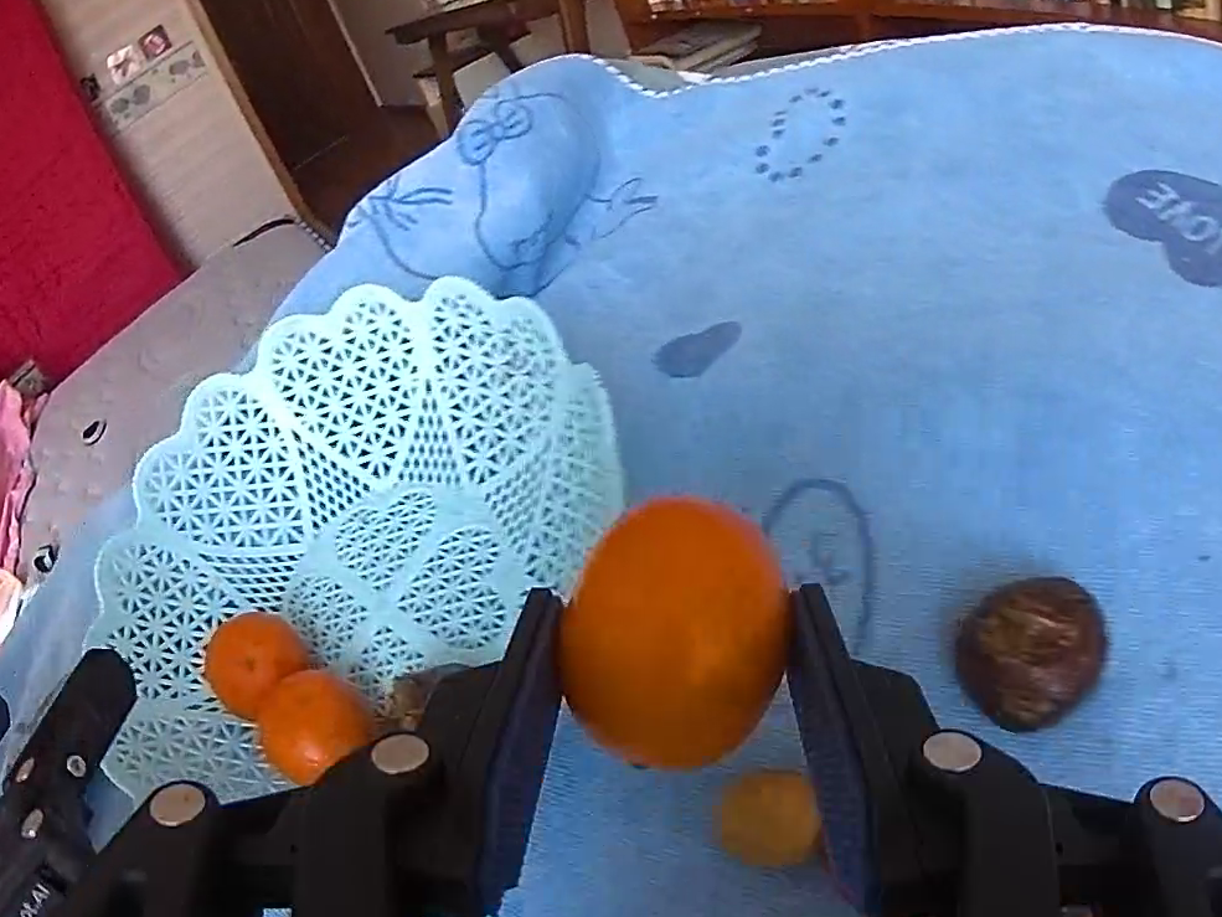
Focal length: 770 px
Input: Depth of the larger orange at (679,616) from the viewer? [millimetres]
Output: 103 mm
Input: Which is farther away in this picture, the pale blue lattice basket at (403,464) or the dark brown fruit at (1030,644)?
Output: the pale blue lattice basket
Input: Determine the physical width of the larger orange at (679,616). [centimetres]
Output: 3.3 cm
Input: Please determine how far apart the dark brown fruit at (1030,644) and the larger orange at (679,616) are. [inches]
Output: 4.2 in
